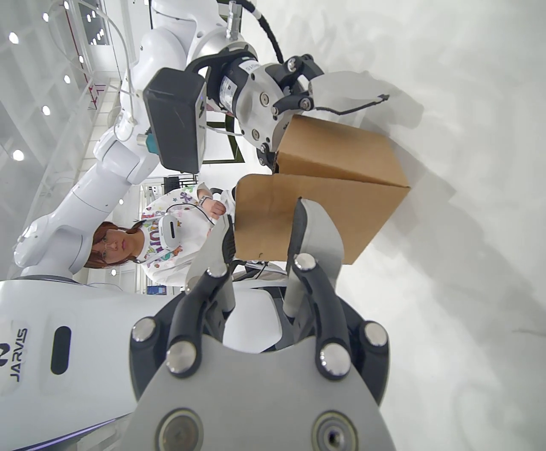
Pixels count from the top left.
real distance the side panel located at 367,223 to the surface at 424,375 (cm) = 15.7
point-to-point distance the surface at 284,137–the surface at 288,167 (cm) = 2.4
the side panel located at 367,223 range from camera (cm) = 14.3
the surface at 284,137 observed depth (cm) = 14.0
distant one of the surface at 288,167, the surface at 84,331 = surface at 84,331
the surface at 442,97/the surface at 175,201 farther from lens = surface at 175,201
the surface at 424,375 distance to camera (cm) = 16.4
